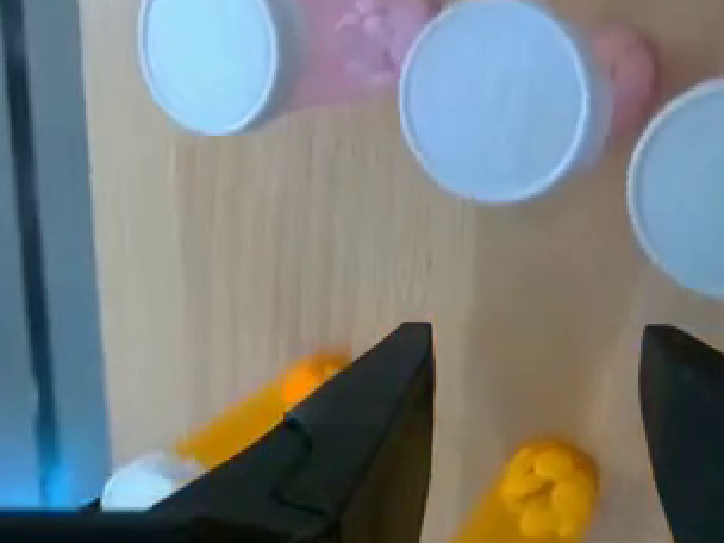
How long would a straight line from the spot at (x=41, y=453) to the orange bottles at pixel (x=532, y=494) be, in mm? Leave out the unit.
2100
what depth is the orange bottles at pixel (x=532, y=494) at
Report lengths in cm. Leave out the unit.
16.9
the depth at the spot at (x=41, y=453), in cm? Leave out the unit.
206.4
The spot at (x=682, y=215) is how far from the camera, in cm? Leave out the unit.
8.9
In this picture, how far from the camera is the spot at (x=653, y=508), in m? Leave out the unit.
0.165
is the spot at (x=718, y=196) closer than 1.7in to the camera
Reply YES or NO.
NO
